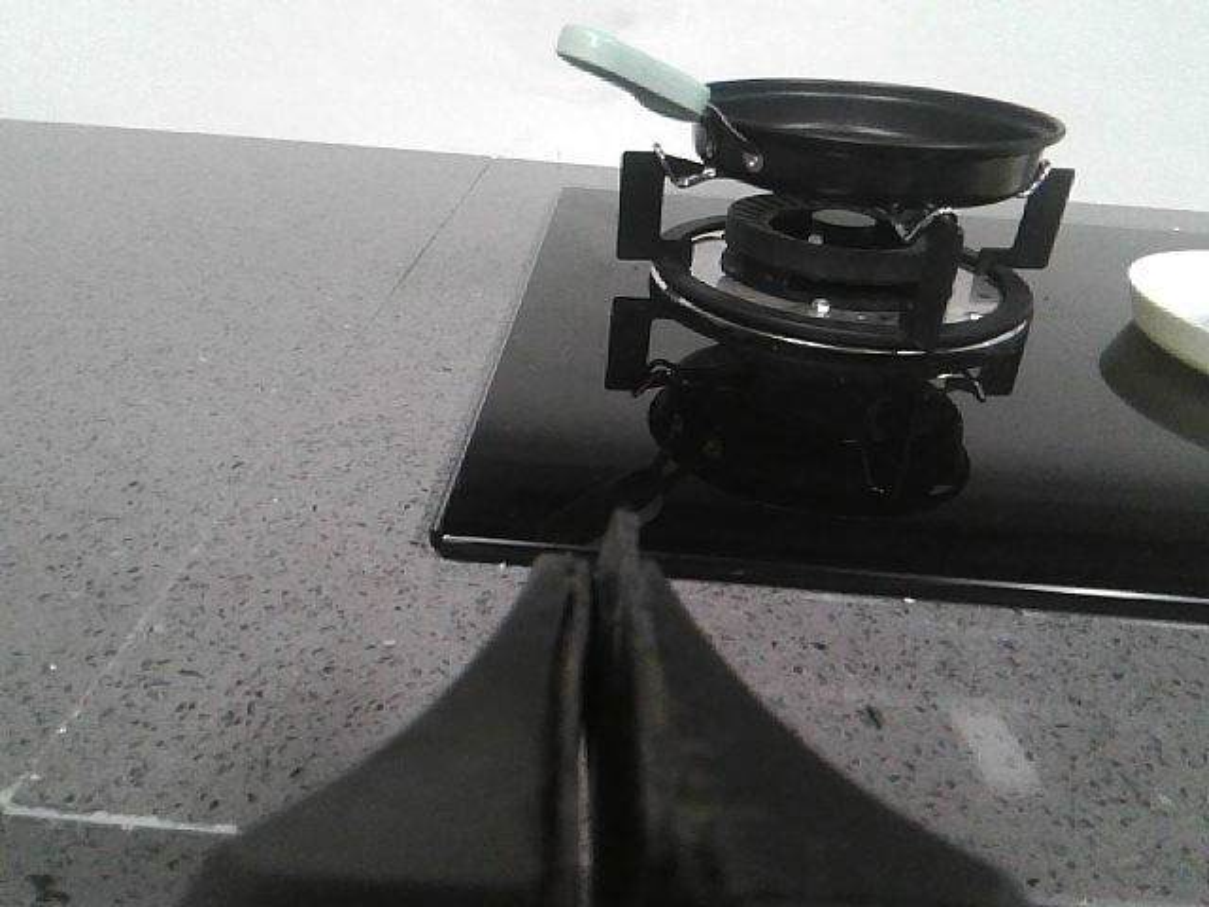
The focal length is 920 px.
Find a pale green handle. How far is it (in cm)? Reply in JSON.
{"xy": [665, 89], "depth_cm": 34.9}
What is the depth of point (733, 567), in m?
0.249
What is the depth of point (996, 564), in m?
0.256
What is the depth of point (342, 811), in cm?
6.2
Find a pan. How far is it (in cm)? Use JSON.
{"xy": [845, 142], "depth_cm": 34.8}
